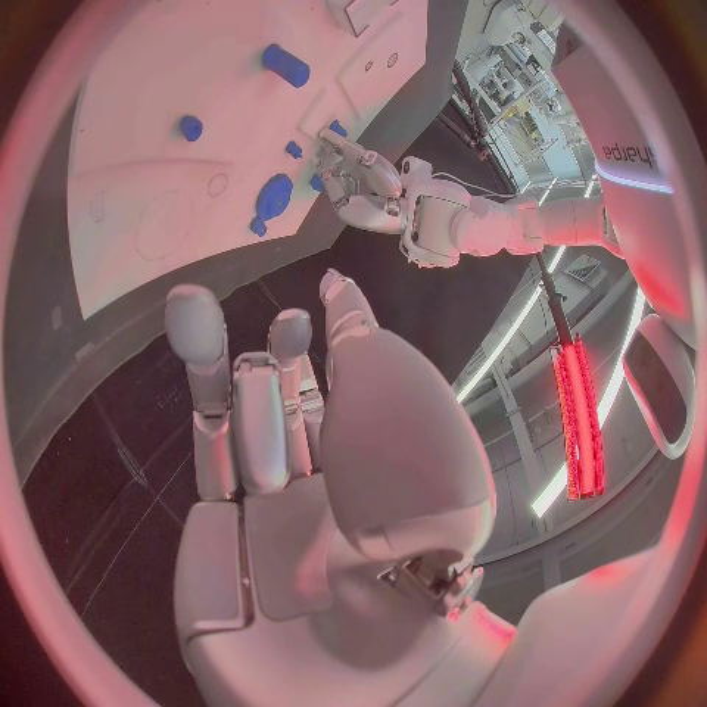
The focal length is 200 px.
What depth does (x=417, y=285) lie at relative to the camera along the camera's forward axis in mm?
1011

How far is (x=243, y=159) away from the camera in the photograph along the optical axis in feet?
0.478

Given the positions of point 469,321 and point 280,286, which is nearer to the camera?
point 280,286

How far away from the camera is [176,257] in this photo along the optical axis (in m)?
0.158

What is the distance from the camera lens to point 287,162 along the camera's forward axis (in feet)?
0.691

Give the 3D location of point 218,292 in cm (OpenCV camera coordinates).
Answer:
(-22.6, -8.6, 30.0)

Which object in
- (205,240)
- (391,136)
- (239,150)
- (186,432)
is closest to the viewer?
(239,150)

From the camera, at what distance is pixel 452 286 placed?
105.2 cm

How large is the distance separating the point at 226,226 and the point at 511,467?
3237mm

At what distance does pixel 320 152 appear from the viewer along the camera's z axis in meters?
0.244

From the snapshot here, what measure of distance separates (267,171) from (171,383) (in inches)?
26.28

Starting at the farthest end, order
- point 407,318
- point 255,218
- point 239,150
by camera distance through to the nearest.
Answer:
1. point 407,318
2. point 255,218
3. point 239,150

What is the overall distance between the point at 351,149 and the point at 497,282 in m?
1.384

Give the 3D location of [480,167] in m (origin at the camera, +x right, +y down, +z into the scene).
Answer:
(0.518, -0.578, 0.531)

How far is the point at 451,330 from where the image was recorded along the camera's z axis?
1.126 m

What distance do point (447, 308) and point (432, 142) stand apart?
28.99 inches

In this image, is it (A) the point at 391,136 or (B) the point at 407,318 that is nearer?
(A) the point at 391,136

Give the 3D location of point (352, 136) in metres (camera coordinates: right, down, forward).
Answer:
(0.010, -0.300, 0.263)

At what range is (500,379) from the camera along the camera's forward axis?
217.7 cm

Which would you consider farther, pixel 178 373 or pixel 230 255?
pixel 178 373

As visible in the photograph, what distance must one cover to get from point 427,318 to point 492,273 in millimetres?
579

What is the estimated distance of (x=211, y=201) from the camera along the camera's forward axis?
0.504 feet

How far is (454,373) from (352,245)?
921 millimetres
